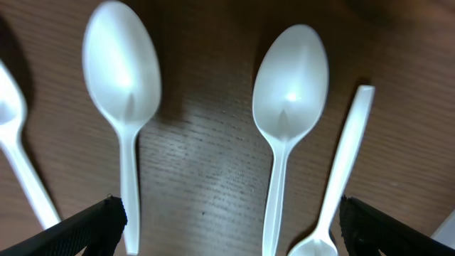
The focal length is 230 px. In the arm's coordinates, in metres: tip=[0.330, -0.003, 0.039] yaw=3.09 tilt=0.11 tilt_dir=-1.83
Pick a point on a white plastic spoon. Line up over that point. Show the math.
White plastic spoon: at (119, 54)
Spot straight below the gripper: (226, 154)
Error right in the picture ≈ -0.053 m
Error up in the picture ≈ 0.059 m
Picture right, in the arm's axes = (cos(yaw), sin(yaw)) = (cos(3.09), sin(3.09)) = (-0.999, 0.052)
Picture up, in the arm's axes = (-sin(yaw), cos(yaw)) = (-0.052, -0.999)
Move = error right × picture right + error up × picture up = -0.053 × (-0.999, 0.052) + 0.059 × (-0.052, -0.999) = (0.050, -0.062) m
Goal = tip + move = (0.330, -0.003) + (0.050, -0.062) = (0.380, -0.065) m
Length of the move = √(0.050² + (-0.062)²) = 0.080 m
Lined up before the move (within 0.02 m)? 0.080 ≥ 0.02, so no
